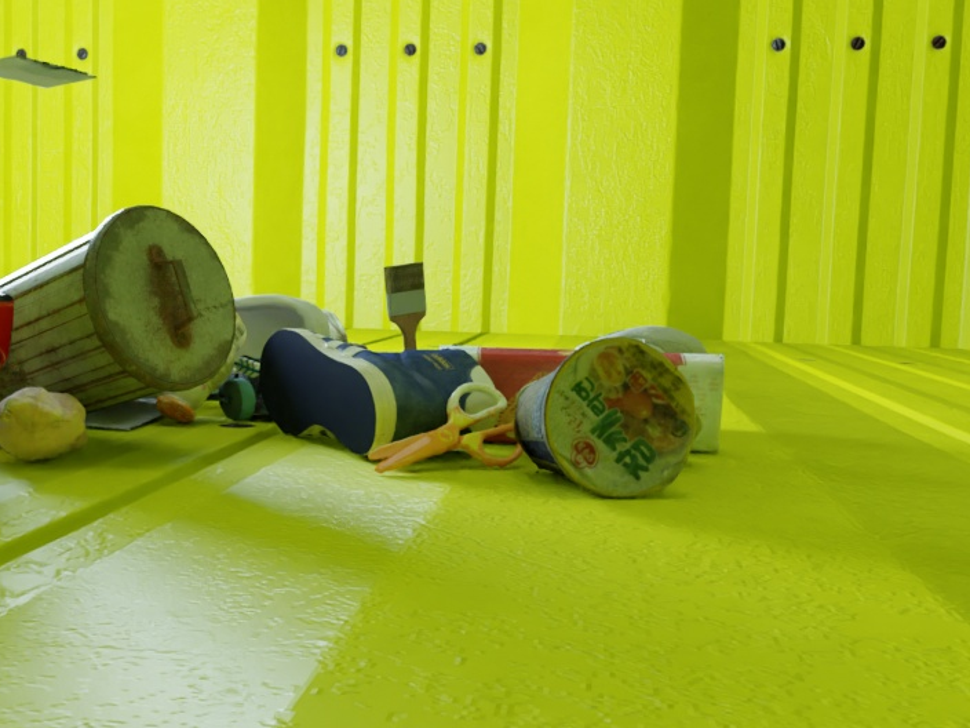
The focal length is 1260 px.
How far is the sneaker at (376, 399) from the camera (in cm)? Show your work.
Edges: (260, 357), (493, 384)
Physical size across the line of sight ~ 18.6 cm
Size in the image = sqrt((493 - 260)**2 + (384 - 357)**2) = 235 px
Distance from the camera = focal length * physical size / size in the image = 1260 * 18.6 / 235 = 99.7 cm
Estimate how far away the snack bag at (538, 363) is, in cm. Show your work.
Edges: (461, 348), (722, 357)
Physical size across the line of sight ~ 20.8 cm
Size in the image = sqrt((722 - 461)**2 + (357 - 348)**2) = 261 px
Distance from the camera = focal length * physical size / size in the image = 1260 * 20.8 / 261 = 100.4 cm
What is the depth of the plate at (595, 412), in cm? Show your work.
Edges: (516, 402), (698, 418)
Physical size across the line of sight ~ 13.5 cm
Size in the image = sqrt((698 - 516)**2 + (418 - 402)**2) = 183 px
Distance from the camera = focal length * physical size / size in the image = 1260 * 13.5 / 183 = 93.0 cm
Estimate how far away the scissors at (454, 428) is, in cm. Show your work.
Edges: (366, 457), (523, 450)
Physical size across the line of sight ~ 10.9 cm
Size in the image = sqrt((523 - 366)**2 + (457 - 450)**2) = 157 px
Distance from the camera = focal length * physical size / size in the image = 1260 * 10.9 / 157 = 87.5 cm
